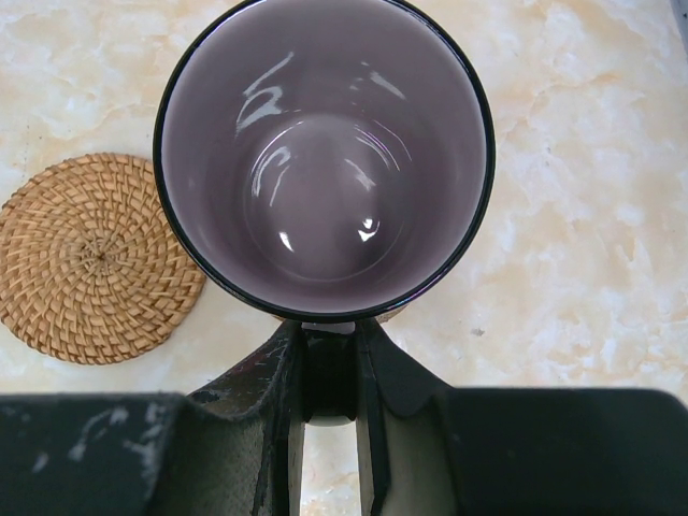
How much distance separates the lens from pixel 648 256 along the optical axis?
238mm

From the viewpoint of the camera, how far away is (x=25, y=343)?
20.3 centimetres

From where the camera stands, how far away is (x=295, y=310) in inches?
3.84

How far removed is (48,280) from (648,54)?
1.200ft

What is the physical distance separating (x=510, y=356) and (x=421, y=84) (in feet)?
0.51

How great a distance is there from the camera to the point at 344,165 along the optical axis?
0.15 metres

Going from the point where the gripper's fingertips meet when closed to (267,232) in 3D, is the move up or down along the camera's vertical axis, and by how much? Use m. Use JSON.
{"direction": "up", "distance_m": 0.030}

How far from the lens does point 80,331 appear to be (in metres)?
0.20

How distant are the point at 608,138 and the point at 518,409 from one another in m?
0.27

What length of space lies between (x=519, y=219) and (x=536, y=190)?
21 mm

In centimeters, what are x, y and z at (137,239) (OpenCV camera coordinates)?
(-10.4, -1.1, 21.1)

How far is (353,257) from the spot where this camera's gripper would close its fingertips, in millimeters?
23

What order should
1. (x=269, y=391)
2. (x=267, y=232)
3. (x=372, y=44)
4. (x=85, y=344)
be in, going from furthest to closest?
(x=85, y=344) → (x=267, y=232) → (x=372, y=44) → (x=269, y=391)

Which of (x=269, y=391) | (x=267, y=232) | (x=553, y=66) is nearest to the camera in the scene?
(x=269, y=391)

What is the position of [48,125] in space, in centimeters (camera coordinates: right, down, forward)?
(-15.7, -7.2, 22.1)

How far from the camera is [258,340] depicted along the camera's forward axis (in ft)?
0.70

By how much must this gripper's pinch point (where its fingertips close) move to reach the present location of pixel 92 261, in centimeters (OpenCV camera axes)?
(-12.1, -2.0, 5.8)

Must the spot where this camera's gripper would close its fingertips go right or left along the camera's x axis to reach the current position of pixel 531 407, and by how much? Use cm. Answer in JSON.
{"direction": "right", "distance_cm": 1.9}

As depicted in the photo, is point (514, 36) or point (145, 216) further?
point (514, 36)

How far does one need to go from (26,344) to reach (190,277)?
0.280 feet

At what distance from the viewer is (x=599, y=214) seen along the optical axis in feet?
0.79

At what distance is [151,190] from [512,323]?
20.2 cm

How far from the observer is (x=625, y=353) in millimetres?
228

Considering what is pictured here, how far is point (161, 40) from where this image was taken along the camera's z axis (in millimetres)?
234

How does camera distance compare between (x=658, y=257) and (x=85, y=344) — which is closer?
(x=85, y=344)

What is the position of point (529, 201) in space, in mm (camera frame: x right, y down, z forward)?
(105, -34, 237)
